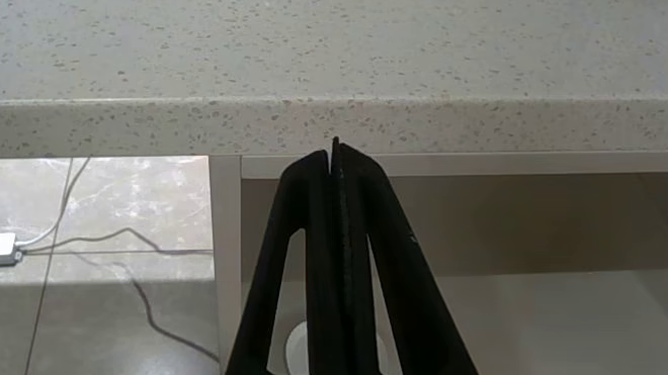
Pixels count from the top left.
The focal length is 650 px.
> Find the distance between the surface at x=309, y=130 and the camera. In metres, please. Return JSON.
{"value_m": 0.348}
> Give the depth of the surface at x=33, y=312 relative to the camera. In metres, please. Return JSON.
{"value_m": 1.142}
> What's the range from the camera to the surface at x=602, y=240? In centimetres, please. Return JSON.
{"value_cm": 80.1}
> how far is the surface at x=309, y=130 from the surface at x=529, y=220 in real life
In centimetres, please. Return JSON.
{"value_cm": 53.0}
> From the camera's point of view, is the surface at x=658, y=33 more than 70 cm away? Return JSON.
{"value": false}
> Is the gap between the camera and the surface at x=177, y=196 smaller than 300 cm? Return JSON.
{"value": true}
